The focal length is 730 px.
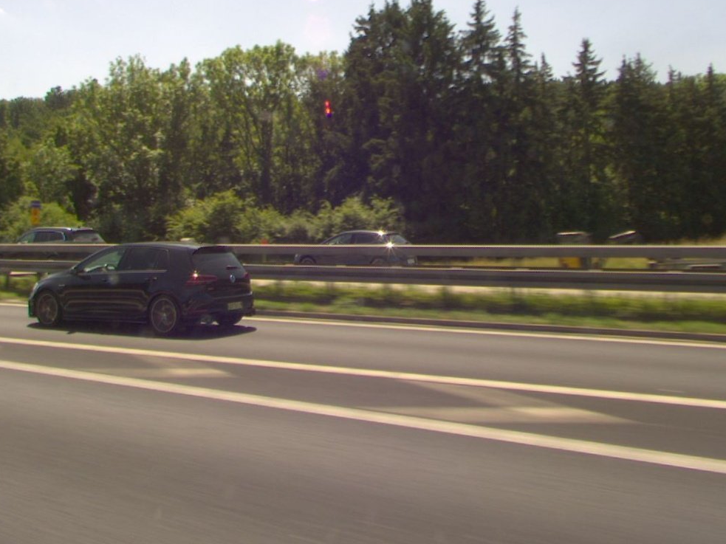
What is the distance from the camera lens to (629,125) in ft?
201

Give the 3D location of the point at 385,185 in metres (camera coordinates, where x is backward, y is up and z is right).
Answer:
(-54.68, 6.29, 1.65)

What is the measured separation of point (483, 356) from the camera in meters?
9.35

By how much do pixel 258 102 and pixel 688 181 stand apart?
38.1m

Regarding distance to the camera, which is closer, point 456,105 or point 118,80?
point 456,105

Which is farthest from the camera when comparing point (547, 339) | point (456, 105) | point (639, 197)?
point (639, 197)

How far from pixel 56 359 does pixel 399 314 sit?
6.30m

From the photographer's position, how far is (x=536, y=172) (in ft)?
174

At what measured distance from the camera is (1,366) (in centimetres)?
863

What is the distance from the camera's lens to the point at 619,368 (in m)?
8.62

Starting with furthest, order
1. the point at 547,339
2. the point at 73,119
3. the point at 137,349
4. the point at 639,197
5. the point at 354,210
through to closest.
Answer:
the point at 73,119 > the point at 639,197 > the point at 354,210 > the point at 547,339 > the point at 137,349

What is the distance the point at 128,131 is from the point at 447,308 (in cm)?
5196

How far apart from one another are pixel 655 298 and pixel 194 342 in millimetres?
8202

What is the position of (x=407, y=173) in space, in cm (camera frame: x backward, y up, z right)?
(-5489, 717, 335)

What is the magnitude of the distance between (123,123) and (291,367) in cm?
6096

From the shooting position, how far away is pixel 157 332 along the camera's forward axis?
467 inches

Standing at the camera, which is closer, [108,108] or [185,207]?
[108,108]

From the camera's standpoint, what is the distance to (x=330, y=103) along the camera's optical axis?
2691 inches

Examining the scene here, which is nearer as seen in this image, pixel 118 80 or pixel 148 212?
pixel 148 212

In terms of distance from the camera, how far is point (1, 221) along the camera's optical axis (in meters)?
45.6

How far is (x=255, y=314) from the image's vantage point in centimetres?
1068

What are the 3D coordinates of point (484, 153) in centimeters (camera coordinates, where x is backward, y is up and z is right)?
(-5240, 823, 879)

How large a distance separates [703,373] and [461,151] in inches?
1770
